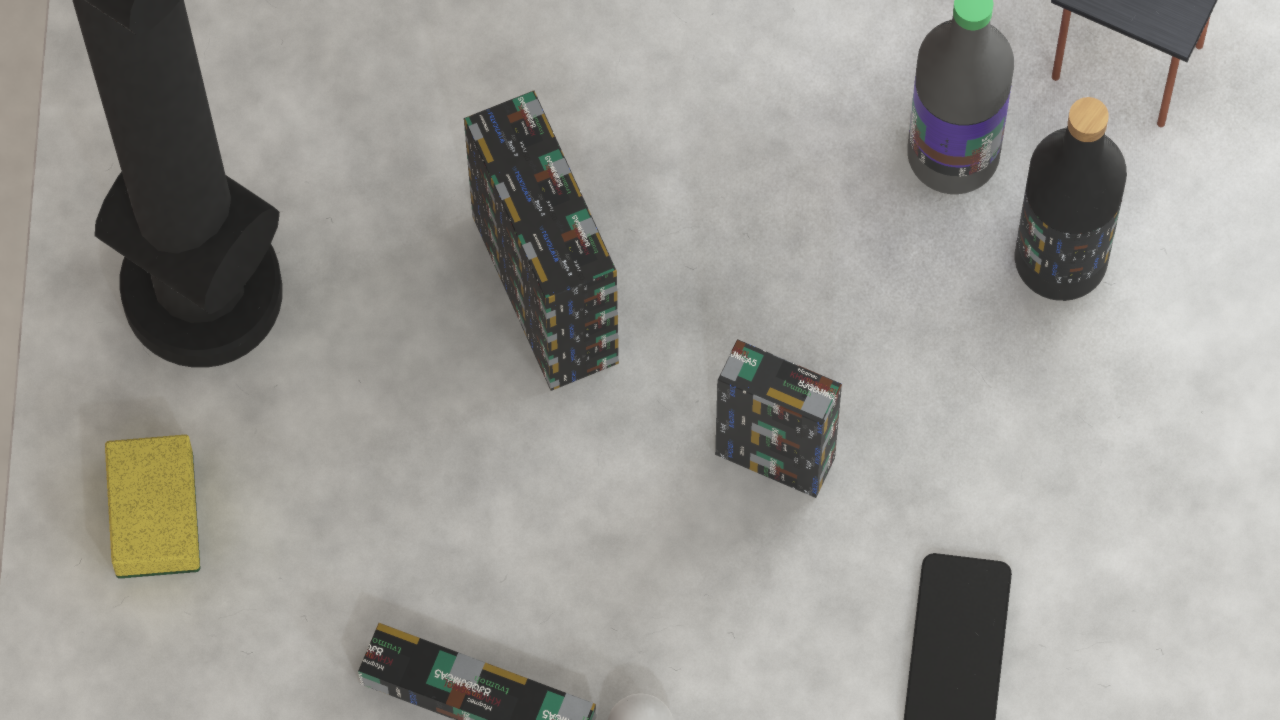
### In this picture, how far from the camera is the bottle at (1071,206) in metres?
4.24 m

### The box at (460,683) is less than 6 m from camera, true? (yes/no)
yes

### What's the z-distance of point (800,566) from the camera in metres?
4.35 m

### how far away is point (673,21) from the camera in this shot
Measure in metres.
4.51 m

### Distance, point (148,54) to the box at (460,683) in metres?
0.66 m

